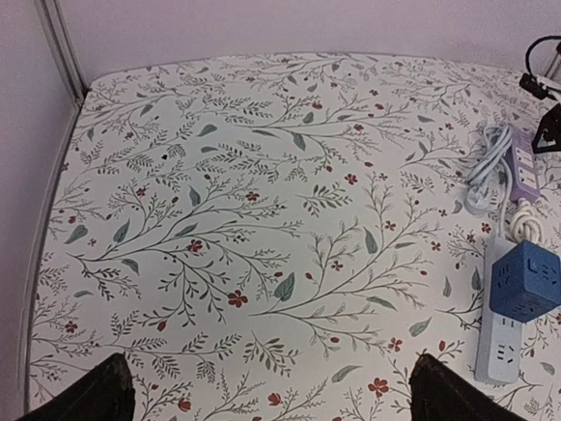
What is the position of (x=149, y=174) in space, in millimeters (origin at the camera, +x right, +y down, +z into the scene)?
(-168, -47, 398)

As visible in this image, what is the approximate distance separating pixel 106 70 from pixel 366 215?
53.0 cm

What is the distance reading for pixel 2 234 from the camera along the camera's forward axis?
0.305 meters

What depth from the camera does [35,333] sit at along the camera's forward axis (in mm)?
268

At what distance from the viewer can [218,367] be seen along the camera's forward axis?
27.5cm

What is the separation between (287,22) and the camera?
1.744 ft

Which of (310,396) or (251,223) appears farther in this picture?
(251,223)

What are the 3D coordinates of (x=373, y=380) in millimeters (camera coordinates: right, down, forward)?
(88, 160, 274)

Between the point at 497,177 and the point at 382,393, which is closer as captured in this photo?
the point at 382,393

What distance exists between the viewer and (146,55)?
526 mm

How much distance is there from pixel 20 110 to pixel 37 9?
0.184 m

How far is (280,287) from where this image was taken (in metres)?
0.326

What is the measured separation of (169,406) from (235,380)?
0.066 meters

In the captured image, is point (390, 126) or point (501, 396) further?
point (390, 126)

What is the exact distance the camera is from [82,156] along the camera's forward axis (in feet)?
1.347

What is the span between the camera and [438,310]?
0.317m

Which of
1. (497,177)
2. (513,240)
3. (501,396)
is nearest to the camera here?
(501,396)

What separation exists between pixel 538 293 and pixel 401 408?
16.9 cm

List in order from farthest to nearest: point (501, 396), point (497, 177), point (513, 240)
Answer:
1. point (497, 177)
2. point (513, 240)
3. point (501, 396)

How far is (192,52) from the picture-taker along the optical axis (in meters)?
0.545

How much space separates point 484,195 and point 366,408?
1.017 ft

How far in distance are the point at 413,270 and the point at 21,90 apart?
57.5cm

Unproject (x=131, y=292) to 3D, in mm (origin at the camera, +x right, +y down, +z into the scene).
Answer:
(-153, 84, 309)
